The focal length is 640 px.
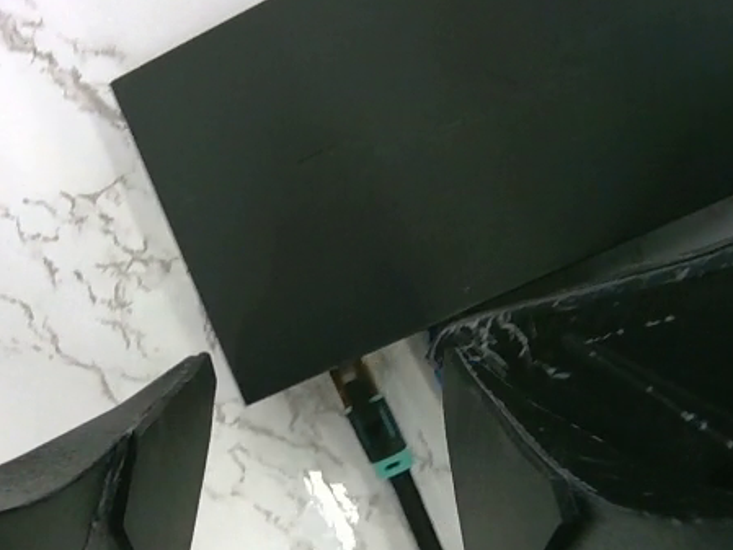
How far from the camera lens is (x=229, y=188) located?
174mm

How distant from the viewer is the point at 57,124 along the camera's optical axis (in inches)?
8.11

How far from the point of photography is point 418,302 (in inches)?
6.61

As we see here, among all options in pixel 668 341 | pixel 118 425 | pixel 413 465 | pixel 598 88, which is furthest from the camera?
pixel 413 465

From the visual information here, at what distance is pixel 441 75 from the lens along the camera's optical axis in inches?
6.67

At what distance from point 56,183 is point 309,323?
0.337ft

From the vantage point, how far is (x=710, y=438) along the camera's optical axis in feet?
0.401

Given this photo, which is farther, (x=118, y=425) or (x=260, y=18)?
(x=260, y=18)

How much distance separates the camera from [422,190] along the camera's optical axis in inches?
6.65

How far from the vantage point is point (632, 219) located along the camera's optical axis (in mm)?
164

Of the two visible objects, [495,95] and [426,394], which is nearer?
[495,95]

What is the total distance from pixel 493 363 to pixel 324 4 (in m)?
0.105

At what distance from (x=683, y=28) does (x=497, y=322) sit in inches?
3.42

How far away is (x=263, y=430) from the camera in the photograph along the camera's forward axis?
19.6 centimetres

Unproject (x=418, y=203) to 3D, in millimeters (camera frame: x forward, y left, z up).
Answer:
(169, -13, 19)

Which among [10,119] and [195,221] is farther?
[10,119]

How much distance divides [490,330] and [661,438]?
0.047 meters

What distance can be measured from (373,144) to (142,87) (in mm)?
67

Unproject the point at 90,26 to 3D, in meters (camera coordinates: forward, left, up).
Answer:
(0.206, 0.091, 0.081)

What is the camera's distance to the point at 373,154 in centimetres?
17.0

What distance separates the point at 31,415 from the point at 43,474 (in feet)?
0.479

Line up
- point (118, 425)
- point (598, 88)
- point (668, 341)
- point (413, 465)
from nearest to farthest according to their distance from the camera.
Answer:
point (118, 425)
point (668, 341)
point (598, 88)
point (413, 465)

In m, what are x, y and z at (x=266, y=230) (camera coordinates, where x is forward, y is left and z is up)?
(0.172, 0.027, 0.012)
